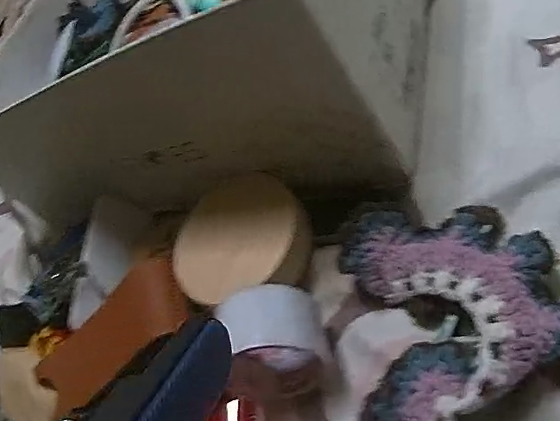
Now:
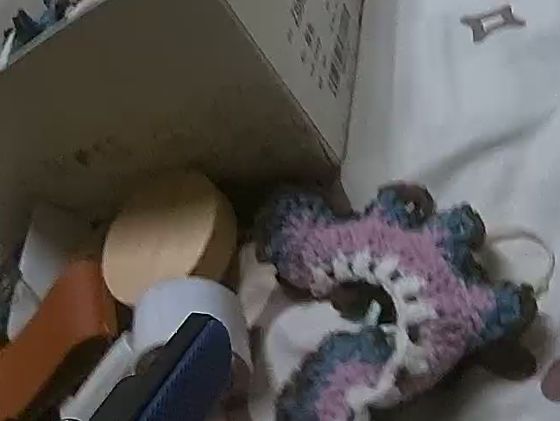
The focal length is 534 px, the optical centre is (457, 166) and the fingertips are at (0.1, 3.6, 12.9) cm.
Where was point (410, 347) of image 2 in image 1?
[493, 363]
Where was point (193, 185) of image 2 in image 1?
[271, 192]
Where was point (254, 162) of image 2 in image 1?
[331, 173]
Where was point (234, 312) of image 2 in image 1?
[310, 314]
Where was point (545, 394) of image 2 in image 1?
out of view
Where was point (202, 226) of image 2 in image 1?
[280, 234]
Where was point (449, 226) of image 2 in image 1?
[524, 251]
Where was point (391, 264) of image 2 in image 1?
[472, 285]
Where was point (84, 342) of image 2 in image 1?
[156, 340]
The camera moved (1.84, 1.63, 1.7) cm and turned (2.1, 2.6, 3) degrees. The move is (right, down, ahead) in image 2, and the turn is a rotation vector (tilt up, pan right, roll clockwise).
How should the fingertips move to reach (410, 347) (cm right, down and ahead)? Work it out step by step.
In image 1: (493, 363)
Lens distortion: small
With the camera's turn undone = (493, 363) rotated by (-2.1, -2.6, -3) degrees = (480, 383)
Parallax in x = 480 − 410 = 70 px
Pixels from centre = 480 − 457 = 23 px
Depth = (focal length × move right − pixels from centre × move ahead) / parallax = (534 × 1.84 − 23 × 1.7) / 70 = (982.56 − 39.1) / 70 = 943.46 / 70 = 13.5 cm
Right of the camera ≈ -1.3 cm
Down from the camera ≈ 4.8 cm
Offset = (right, down, depth) − fingertips = (-1.3, 4.8, 13.5) − (0.1, 3.6, 12.9) = (-1.4, 1.2, 0.6) cm
Between the fingers? maybe
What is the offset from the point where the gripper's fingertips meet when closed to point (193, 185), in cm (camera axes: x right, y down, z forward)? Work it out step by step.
In image 1: (271, 192)
Lens distortion: too large to triangulate
Depth by eye ≈ 20.7 cm
Right of the camera ≈ -11.2 cm
Down from the camera ≈ 0.8 cm
Offset = (right, down, depth) − fingertips = (-11.2, 0.8, 20.7) − (0.1, 3.6, 12.9) = (-11.3, -2.8, 7.8) cm
Between the fingers? no
